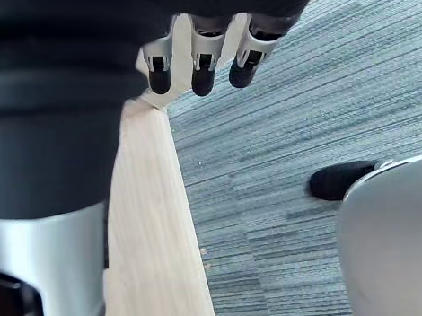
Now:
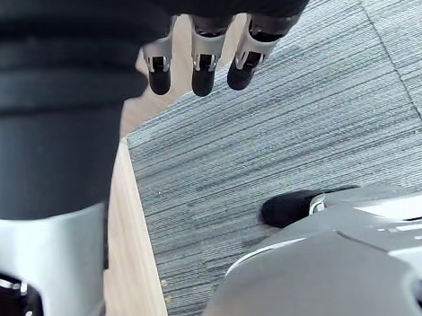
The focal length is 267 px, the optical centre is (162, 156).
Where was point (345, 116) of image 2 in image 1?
[410, 80]
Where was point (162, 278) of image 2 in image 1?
[201, 247]
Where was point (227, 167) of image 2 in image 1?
[273, 137]
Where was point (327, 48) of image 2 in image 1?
[392, 4]
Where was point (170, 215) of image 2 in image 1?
[210, 185]
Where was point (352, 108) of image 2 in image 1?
[418, 71]
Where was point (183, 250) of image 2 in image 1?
[223, 221]
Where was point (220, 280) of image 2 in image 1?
[261, 251]
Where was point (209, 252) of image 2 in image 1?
[251, 223]
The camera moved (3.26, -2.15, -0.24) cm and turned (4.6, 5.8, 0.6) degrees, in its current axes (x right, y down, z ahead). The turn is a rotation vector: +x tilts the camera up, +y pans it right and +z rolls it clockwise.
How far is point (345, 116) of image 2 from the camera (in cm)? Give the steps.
Match in image 1: (410, 80)
Lens distortion: too large to triangulate
Depth by eye: about 52.3 cm
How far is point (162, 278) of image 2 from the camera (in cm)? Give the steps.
Match in image 1: (201, 247)
Lens distortion: small
Without the rotation = (201, 247) rotated by (-4.6, -5.8, -0.6) degrees = (176, 270)
Parallax in x = 176 - 162 = 14 px
Pixels from centre = 176 - 162 = 14 px
Depth = (focal length * move right - pixels from centre * move ahead) / parallax = (267 * 3.26 - 14 * (-0.24)) / 14 = (870.42 - (-3.36)) / 14 = 873.78 / 14 = 62.4 cm
